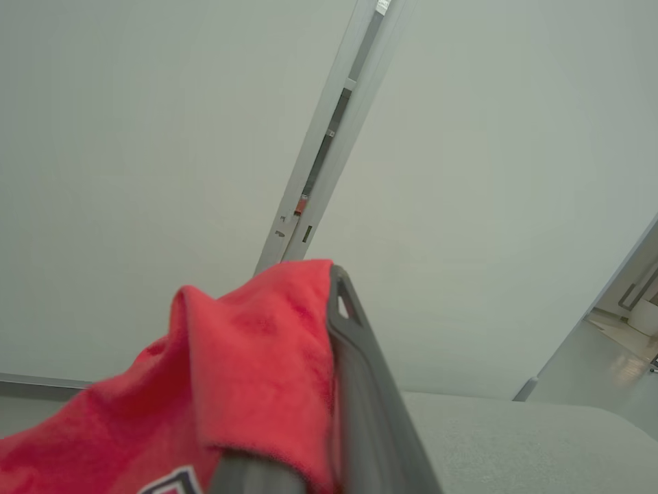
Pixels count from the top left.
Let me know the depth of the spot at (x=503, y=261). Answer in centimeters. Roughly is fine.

85 cm

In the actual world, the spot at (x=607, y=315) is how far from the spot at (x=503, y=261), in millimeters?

4142 mm

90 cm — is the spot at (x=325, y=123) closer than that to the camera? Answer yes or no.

yes

